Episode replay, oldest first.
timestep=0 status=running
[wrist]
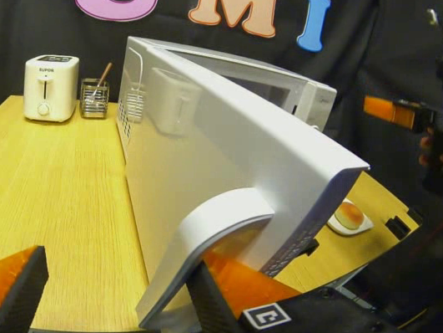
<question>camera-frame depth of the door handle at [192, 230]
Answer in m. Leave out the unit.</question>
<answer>0.132</answer>
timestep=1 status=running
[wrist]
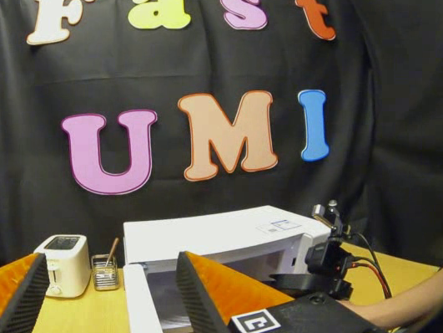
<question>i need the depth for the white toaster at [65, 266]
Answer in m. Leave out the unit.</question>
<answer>0.517</answer>
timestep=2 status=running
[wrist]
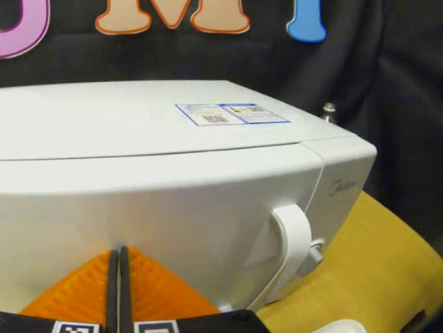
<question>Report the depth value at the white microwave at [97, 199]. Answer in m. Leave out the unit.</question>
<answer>0.109</answer>
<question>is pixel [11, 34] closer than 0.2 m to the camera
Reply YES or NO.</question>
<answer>NO</answer>
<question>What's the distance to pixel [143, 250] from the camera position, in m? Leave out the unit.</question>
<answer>0.138</answer>
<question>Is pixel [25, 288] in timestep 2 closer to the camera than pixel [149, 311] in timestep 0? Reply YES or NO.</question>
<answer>YES</answer>
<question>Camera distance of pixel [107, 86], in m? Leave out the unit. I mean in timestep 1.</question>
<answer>0.756</answer>
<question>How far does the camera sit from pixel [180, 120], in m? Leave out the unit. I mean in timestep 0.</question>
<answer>0.235</answer>
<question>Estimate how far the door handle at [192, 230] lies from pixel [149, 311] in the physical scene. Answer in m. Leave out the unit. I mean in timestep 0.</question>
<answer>0.098</answer>
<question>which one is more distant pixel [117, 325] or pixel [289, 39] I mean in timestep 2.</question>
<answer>pixel [289, 39]</answer>
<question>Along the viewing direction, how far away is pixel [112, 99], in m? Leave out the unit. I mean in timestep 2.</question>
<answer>0.232</answer>
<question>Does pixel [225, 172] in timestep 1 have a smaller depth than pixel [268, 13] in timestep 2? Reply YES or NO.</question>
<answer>NO</answer>
